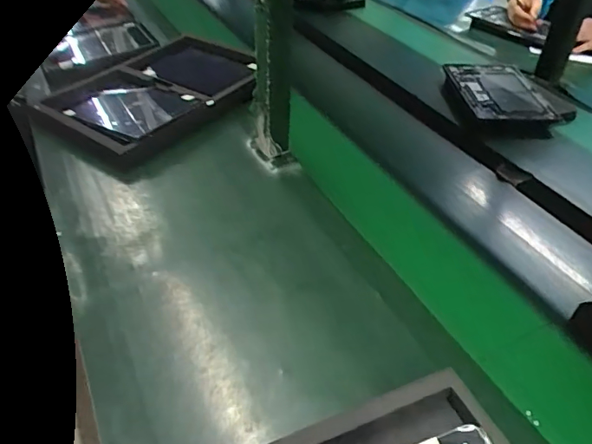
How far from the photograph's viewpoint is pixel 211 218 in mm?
688

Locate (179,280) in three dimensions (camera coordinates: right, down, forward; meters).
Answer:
(-0.144, 0.073, 0.618)

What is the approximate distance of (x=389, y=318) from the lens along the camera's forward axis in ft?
1.971

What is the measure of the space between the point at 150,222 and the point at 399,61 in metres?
0.658

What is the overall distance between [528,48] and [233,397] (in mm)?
1075

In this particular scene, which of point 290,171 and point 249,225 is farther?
point 290,171

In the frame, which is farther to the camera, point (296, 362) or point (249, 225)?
point (249, 225)

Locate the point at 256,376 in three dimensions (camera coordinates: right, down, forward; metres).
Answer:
(-0.043, 0.169, 0.542)

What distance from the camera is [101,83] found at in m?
0.818

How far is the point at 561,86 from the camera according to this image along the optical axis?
1057 mm

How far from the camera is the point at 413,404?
0.471 m

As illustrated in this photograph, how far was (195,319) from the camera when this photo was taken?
0.579 m

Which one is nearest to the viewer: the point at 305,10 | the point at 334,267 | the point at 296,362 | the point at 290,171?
the point at 296,362

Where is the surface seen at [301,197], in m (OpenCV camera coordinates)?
(0.008, -0.037, 0.738)

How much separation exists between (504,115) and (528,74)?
0.225 meters

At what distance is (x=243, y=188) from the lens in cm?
74.2

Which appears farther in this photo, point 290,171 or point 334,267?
point 290,171

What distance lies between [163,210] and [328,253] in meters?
0.233

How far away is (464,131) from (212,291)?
0.532 m

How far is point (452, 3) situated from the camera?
133.5 centimetres

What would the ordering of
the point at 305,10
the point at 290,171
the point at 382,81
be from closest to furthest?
the point at 290,171
the point at 382,81
the point at 305,10

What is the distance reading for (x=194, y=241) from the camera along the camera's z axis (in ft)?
2.161

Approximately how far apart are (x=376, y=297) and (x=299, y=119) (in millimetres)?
372
